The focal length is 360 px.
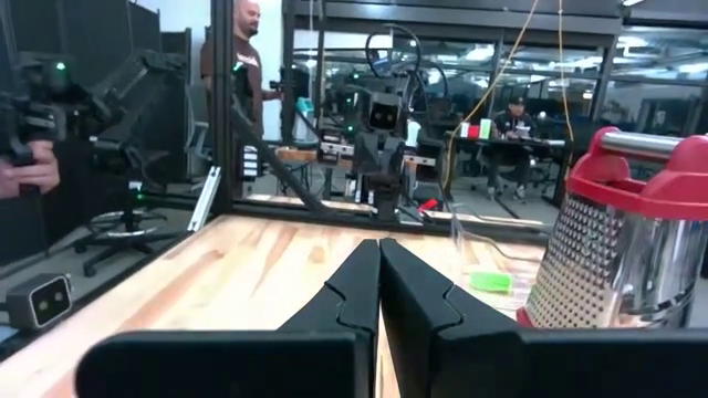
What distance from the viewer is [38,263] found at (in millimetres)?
2138

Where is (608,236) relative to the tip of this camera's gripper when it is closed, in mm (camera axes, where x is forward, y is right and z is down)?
(225, 229, 16)

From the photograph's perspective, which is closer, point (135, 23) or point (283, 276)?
point (283, 276)

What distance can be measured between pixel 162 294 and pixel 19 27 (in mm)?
2600

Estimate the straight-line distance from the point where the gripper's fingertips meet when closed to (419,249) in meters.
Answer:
0.598

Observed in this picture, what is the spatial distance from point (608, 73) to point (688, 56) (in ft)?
2.452

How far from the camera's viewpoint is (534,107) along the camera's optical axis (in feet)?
12.315

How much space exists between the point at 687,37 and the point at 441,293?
16.642ft

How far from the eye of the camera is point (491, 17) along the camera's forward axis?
11.787 ft

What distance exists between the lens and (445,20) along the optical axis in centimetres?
361.3

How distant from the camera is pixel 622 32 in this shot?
3606mm

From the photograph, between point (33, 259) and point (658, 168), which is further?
point (33, 259)

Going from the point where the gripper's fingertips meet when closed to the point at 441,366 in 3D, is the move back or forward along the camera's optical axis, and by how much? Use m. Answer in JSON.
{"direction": "back", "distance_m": 0.055}

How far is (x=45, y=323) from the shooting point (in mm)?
382

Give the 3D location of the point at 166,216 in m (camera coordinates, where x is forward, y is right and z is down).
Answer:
(2.667, -1.397, 0.122)

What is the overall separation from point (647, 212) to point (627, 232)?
0.076 feet

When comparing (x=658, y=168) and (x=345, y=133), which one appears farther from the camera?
(x=345, y=133)

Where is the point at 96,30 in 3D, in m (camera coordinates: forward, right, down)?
(2.589, -1.873, -1.234)

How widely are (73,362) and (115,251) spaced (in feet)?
7.455

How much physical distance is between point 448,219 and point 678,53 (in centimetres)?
440.6

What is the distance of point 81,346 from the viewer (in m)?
0.371

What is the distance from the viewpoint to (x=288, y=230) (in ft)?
2.432

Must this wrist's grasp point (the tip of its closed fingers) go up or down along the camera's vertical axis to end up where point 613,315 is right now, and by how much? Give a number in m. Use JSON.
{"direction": "down", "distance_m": 0.090}

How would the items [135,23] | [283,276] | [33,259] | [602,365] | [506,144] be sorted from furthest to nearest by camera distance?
[506,144]
[135,23]
[33,259]
[283,276]
[602,365]

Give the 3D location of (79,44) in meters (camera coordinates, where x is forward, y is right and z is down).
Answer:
(2.455, -1.898, -1.071)

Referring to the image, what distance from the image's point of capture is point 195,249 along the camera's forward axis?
621 millimetres

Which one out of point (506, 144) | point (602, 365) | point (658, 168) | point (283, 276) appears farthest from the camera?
point (506, 144)
